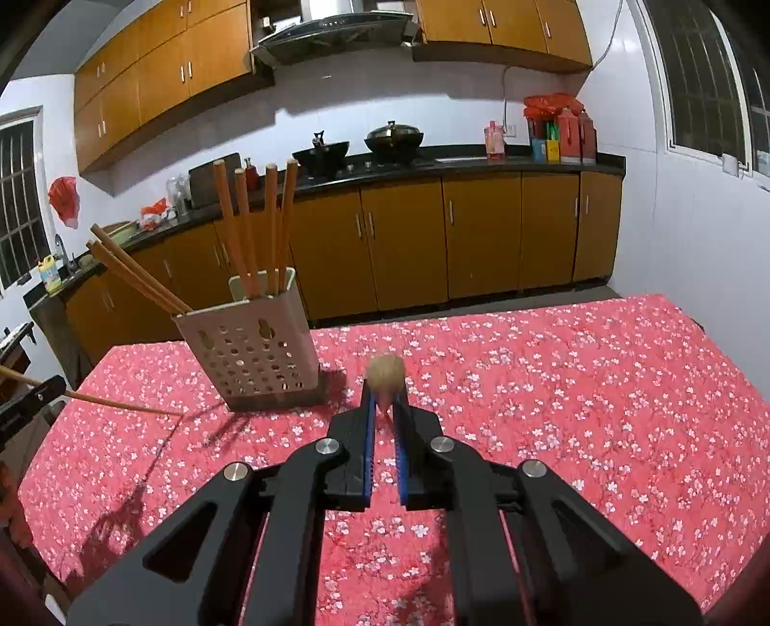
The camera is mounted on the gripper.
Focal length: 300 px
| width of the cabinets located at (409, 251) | 0.38 m |
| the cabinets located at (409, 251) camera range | 1.43 m |
